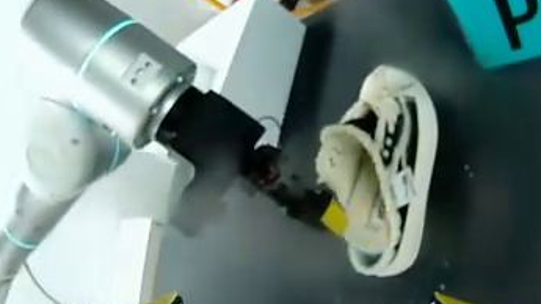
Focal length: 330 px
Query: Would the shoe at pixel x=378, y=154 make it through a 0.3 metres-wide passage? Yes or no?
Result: yes
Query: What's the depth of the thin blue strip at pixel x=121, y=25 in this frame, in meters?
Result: 0.227 metres
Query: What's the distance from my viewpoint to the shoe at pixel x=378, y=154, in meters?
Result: 0.326 metres
